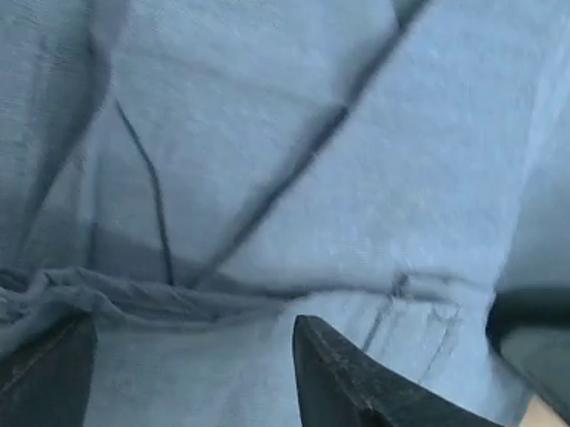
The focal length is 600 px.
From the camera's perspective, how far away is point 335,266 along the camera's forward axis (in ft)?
0.546

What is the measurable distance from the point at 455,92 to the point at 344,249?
5.4 centimetres

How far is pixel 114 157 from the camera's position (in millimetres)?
127

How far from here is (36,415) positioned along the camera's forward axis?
0.099 meters

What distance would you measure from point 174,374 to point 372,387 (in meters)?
0.071

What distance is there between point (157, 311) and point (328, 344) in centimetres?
4.5

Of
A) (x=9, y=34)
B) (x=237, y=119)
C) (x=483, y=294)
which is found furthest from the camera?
(x=483, y=294)

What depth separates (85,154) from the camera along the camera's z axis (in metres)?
0.124

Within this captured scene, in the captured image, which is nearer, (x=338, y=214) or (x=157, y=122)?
(x=157, y=122)

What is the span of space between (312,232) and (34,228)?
7.0 centimetres

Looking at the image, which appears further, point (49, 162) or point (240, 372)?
point (240, 372)

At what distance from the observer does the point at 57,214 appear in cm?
12.3

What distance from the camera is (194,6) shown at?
12.9 cm

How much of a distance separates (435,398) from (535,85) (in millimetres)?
136

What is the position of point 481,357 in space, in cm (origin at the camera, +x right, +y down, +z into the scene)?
(6.9, 5.1, 21.8)

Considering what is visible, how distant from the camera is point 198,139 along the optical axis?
5.37 inches

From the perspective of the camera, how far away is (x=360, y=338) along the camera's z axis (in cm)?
17.8

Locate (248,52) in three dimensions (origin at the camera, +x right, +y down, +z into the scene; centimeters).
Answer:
(-0.9, -3.6, 13.8)

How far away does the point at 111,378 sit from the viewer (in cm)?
14.1

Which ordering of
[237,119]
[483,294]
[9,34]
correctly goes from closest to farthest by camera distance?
[9,34]
[237,119]
[483,294]

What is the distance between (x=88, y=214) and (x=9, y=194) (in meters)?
0.017

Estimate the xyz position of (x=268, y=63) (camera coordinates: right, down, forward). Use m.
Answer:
(-0.004, -0.034, 0.141)

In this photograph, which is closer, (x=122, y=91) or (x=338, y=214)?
(x=122, y=91)
